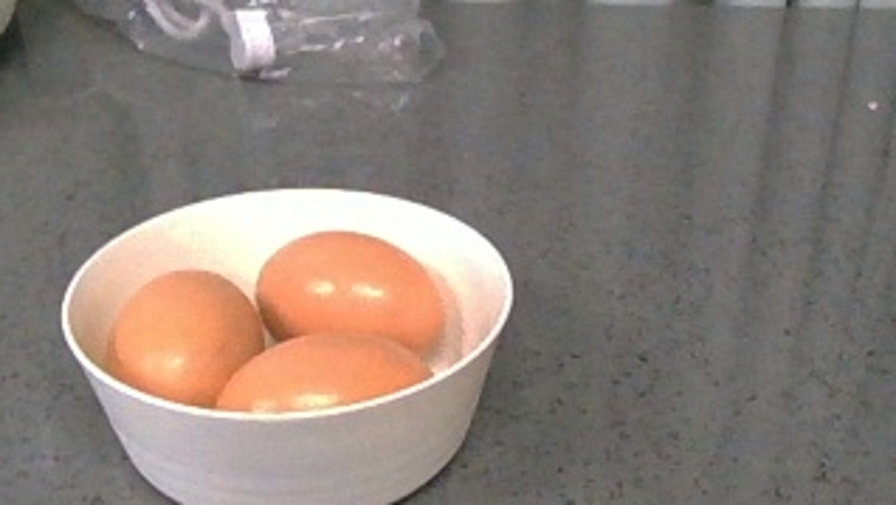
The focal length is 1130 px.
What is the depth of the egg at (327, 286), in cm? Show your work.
Actual size ≈ 5.4 cm
Opposite edges: (261, 279), (446, 299)
Apparent size = √((446 − 261)² + (299 − 279)²) = 186 px
Distance from the camera = focal length × actual size ÷ apparent size = 1130 × 5.4 ÷ 186 = 32.8 cm
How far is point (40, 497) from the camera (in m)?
0.298
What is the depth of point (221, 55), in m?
0.597
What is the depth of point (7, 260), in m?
0.411
